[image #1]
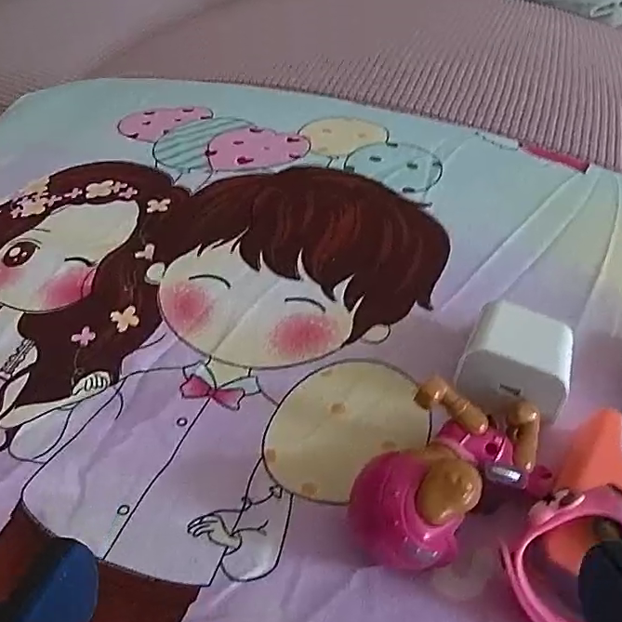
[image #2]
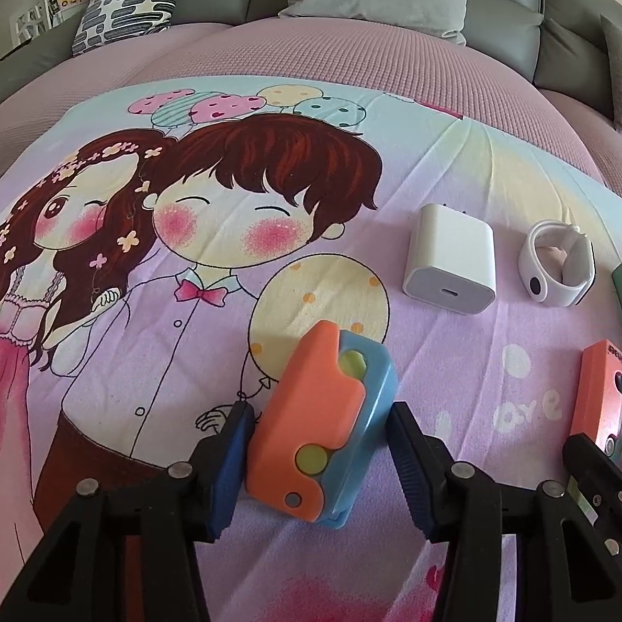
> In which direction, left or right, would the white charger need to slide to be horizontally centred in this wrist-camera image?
left
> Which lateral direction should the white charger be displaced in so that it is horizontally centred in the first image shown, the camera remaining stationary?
left
